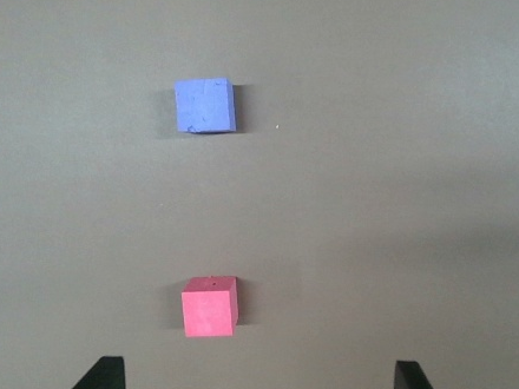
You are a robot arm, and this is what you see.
Tell me the width of the purple-blue cube @ (203, 99) in the real world. Tell me briefly. Answer: Maybe 2.5 in.
Estimate the real-world distance between the purple-blue cube @ (203, 99) and the pinkish-red cube @ (210, 297). Tell me briefly. Answer: Straight line: 9.4 in.
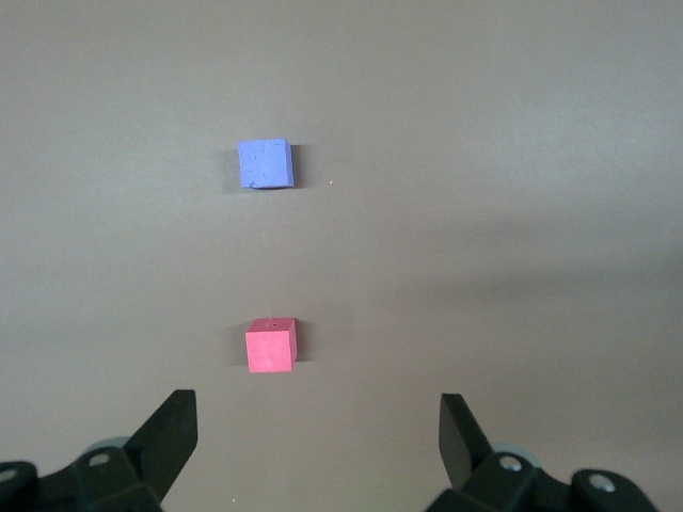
Estimate the real-world distance between the purple-blue cube @ (264, 159) and the pinkish-red cube @ (271, 336). Tell me briefly. Answer: Straight line: 9.3 in.
